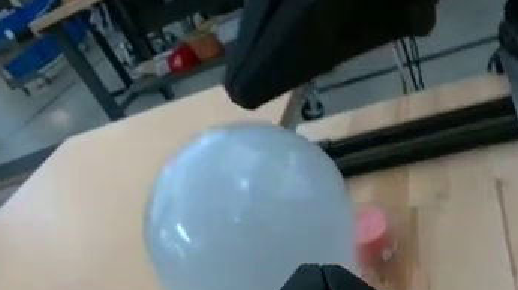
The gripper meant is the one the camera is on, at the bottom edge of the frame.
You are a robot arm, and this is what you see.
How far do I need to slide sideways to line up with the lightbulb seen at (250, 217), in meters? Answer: Left: 0.016 m
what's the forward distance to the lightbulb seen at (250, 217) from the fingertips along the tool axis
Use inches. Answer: 0.4 in
